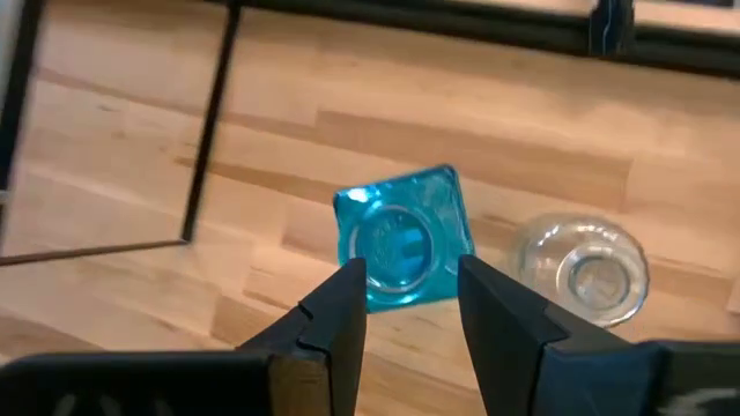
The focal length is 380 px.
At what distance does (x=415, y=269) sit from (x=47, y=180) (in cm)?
38.3

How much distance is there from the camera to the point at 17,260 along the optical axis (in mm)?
359

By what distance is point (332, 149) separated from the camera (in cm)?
29.3

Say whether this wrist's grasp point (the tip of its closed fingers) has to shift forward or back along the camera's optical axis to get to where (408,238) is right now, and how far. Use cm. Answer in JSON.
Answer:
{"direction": "forward", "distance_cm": 5.9}

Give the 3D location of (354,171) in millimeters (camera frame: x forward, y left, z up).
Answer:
(290, 17, 28)

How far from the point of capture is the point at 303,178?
11.73 inches

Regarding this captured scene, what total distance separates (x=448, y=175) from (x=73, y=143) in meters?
0.360

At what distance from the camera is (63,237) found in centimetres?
34.8

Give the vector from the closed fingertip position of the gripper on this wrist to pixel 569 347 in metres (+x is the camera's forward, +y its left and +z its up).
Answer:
(-0.050, -0.020, -0.003)

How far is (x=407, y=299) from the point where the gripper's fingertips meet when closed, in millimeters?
56

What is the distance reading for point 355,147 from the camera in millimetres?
289

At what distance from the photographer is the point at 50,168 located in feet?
1.155

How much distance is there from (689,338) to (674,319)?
0.014 meters

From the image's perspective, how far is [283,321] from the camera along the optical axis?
67mm

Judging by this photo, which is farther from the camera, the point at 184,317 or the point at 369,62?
the point at 184,317

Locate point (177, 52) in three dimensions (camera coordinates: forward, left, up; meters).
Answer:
(0.323, 0.173, 0.135)

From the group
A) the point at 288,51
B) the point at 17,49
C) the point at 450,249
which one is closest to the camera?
the point at 450,249

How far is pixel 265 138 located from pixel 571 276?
0.791ft

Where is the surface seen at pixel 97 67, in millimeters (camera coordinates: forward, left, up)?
(341, 257, 129)

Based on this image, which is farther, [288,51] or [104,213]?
[104,213]

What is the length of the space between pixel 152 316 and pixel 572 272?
333 mm

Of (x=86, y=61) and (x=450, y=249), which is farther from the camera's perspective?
(x=86, y=61)

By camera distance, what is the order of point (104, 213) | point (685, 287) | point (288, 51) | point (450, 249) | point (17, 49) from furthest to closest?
point (17, 49) > point (104, 213) > point (288, 51) > point (685, 287) > point (450, 249)

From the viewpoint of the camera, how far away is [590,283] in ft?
0.555

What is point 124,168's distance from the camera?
1.097ft

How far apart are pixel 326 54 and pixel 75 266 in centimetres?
30.1

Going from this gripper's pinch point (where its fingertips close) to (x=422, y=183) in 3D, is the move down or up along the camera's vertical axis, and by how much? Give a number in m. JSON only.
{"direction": "up", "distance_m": 0.031}
